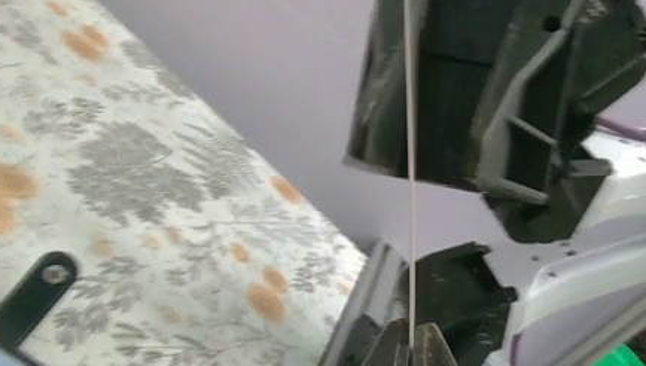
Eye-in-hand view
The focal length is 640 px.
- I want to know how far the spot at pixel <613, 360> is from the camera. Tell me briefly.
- Looking through the camera, the spot at pixel <613, 360> is about 91.7 cm away.
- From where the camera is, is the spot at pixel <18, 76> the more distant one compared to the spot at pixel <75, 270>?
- Yes.
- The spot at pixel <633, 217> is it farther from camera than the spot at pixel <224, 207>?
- No.
